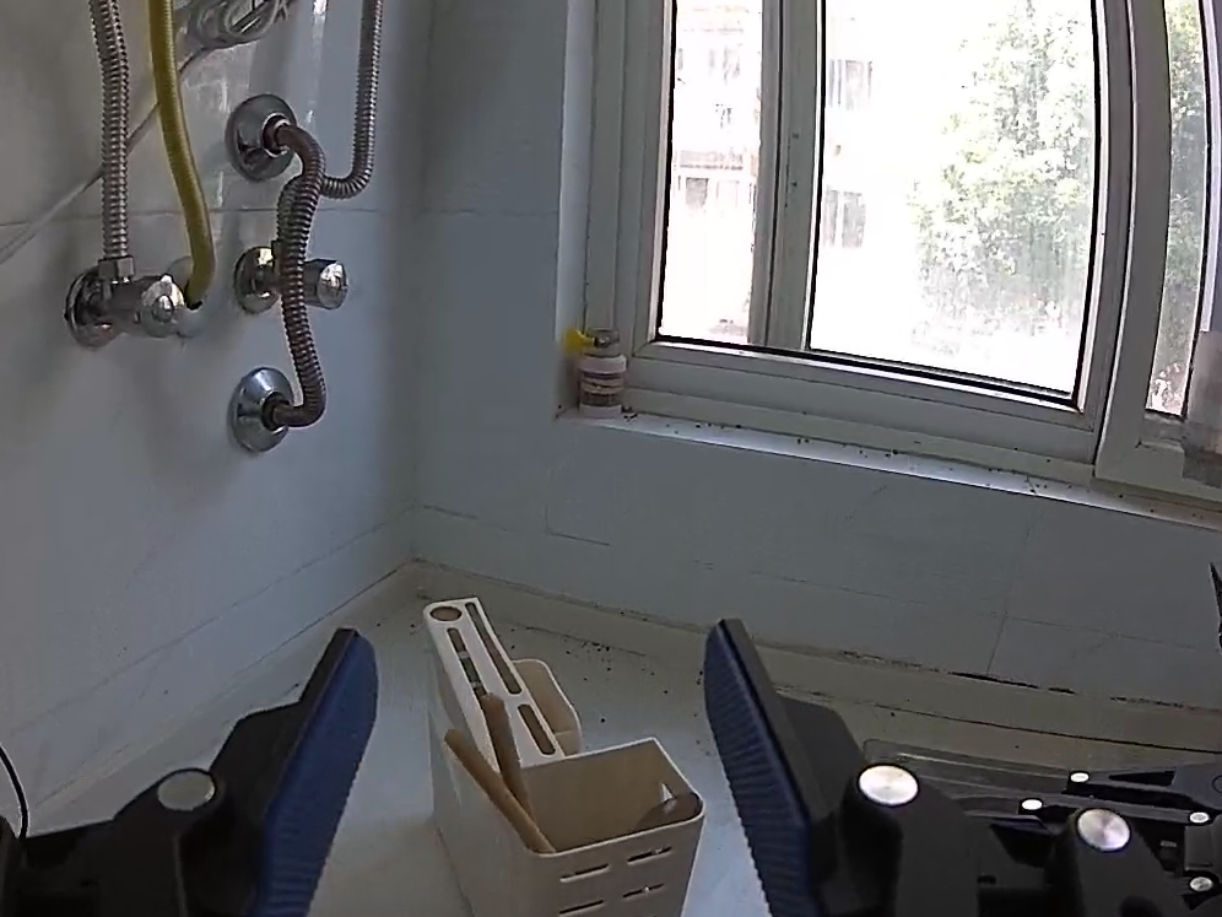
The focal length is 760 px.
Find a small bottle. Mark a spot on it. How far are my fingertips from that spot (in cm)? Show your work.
Where the fingertips would meet: at (543, 660), depth ≈ 13.1 cm
Small bottle: at (600, 351), depth ≈ 69.0 cm
Ahead = object depth − fingertip depth = 69.0 − 13.1 = 55.9 cm
Right of the fingertips ≈ 5.2 cm
Down from the fingertips ≈ -13.8 cm
Straight-line distance = √(ahead² + right² + down²) = √(55.9² + 5.2² + (-13.8)²) = 57.8 cm
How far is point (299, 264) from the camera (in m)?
0.453
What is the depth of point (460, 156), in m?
0.669
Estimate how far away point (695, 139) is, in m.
0.681
